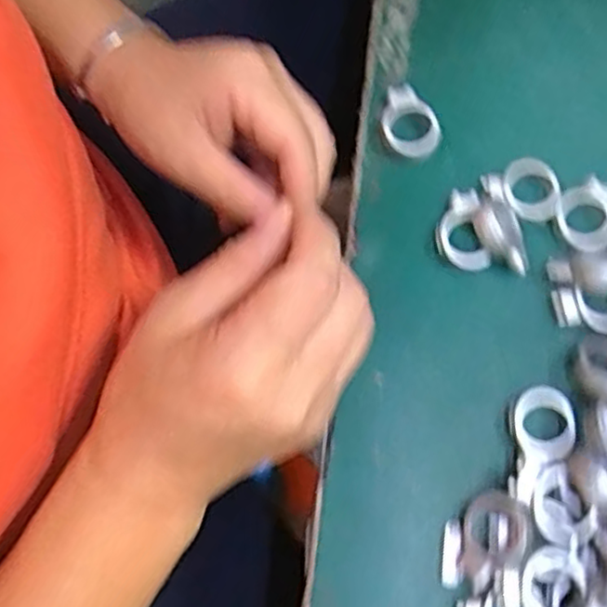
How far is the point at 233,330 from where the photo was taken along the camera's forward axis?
223mm

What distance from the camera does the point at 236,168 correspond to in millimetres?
307

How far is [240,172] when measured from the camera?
1.010ft

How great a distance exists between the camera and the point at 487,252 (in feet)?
0.949

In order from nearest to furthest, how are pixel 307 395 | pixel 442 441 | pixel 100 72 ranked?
pixel 307 395, pixel 442 441, pixel 100 72

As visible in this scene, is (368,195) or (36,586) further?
(368,195)

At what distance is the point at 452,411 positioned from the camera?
0.945ft

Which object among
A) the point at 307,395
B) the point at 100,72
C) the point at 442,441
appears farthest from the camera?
the point at 100,72

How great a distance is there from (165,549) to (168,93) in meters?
0.184

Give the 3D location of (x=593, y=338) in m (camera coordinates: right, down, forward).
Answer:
(0.124, 0.015, 0.283)

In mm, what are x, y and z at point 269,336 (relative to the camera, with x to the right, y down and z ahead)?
(-10, 10, 221)

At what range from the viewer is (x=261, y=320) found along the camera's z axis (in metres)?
0.222

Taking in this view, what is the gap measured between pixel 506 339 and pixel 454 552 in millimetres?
91

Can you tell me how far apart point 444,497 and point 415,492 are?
0.012 meters

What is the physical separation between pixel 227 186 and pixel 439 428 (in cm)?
13.9

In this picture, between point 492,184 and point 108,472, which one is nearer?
point 108,472

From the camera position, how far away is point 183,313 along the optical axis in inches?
9.66

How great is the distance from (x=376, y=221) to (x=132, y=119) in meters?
0.116

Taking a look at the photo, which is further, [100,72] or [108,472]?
[100,72]

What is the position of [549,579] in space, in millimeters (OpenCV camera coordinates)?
(94, 106, 258)

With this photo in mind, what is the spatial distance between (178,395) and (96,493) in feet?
0.162

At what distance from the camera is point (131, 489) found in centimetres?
24.5

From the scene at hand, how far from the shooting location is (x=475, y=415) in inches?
11.29
